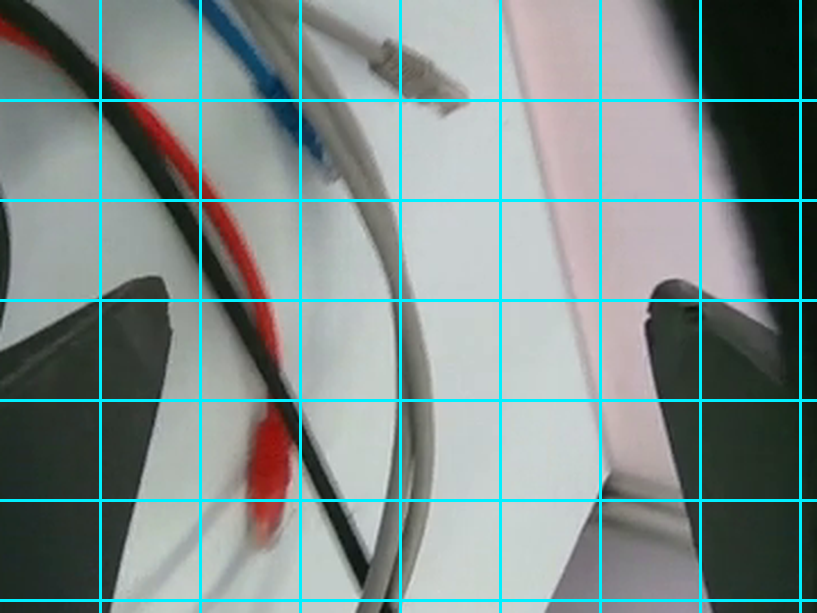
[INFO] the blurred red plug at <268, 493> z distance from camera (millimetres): 293
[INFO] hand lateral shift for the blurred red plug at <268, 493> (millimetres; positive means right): -44
